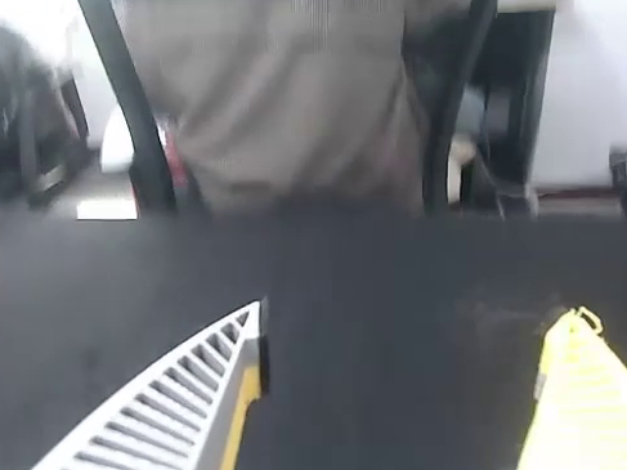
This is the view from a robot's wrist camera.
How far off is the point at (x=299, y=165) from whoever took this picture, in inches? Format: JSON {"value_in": 25.5}
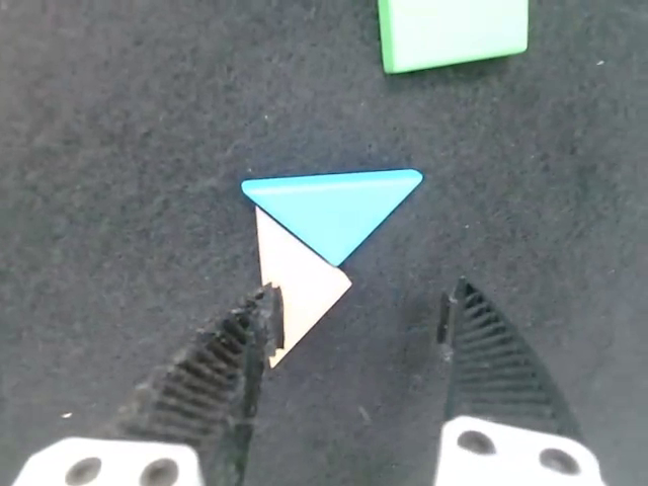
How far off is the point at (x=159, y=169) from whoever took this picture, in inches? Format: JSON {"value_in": 4.6}
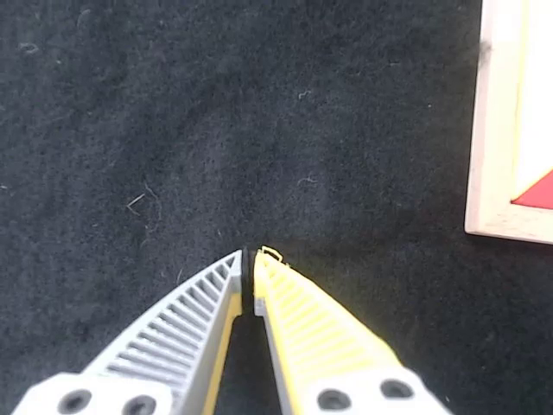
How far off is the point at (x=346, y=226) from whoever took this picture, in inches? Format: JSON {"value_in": 5.0}
